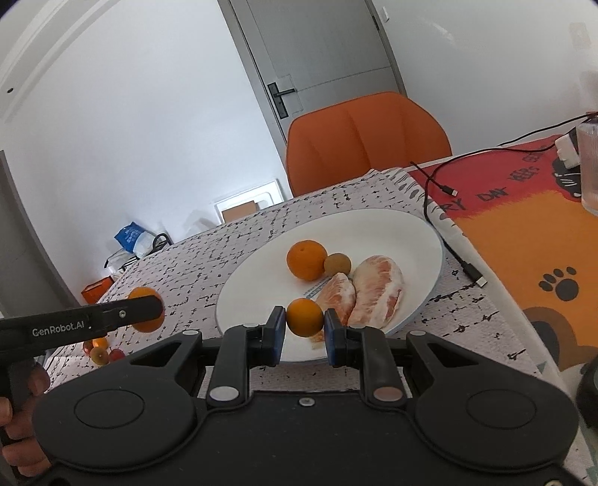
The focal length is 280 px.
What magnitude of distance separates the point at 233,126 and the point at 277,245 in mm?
1548

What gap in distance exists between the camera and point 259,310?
0.859 feet

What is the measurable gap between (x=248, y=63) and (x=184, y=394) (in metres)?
1.802

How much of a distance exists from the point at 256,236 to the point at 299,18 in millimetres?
1596

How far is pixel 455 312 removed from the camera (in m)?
0.188

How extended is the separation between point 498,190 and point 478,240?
0.447 feet

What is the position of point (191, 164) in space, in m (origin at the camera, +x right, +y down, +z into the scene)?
(-0.783, -0.559, 1.703)

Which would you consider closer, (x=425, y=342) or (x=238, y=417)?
(x=238, y=417)

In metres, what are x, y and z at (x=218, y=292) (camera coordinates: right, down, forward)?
(-0.115, 0.058, 0.340)

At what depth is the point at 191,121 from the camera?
61.76 inches

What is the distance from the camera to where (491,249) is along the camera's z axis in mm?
239

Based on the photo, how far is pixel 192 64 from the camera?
54.55 inches

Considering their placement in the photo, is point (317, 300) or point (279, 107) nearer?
point (317, 300)

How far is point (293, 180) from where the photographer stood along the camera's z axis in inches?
28.21

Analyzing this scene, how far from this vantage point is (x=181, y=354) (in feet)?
0.238

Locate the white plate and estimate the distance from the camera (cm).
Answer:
(411, 231), 24.9 cm

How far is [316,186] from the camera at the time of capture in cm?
73.2

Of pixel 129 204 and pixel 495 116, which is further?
pixel 129 204
